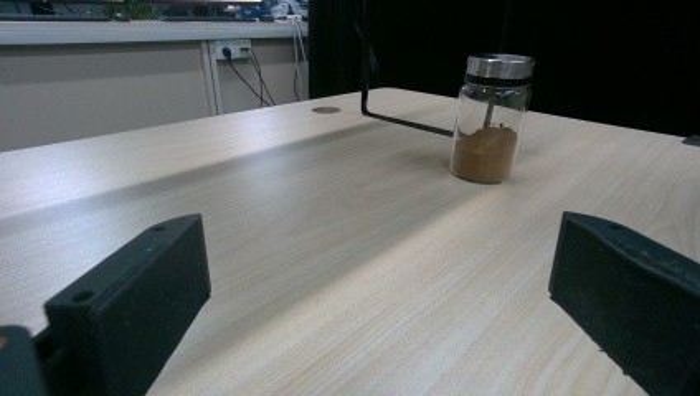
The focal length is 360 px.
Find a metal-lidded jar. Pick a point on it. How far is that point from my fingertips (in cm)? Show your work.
Where the fingertips would meet: at (380, 221), depth ≈ 11.4 cm
Metal-lidded jar: at (494, 93), depth ≈ 29.6 cm
Ahead = object depth − fingertip depth = 29.6 − 11.4 = 18.2 cm
Right of the fingertips ≈ 11.0 cm
Down from the fingertips ≈ -9.4 cm
Total distance = √(ahead² + right² + down²) = √(18.2² + 11.0² + (-9.4)²) = 23.3 cm
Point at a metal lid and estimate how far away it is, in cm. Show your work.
Location: (504, 66)
Edges: (468, 66), (532, 66)
Size in pixels = 532 − 468 = 64 px
Real size ≈ 5.0 cm
Depth = focal length × real size ÷ size in pixels = 360 × 5.0 ÷ 64 = 28.1 cm
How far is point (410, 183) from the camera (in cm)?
33.1
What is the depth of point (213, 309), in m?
0.186
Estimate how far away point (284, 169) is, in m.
0.360
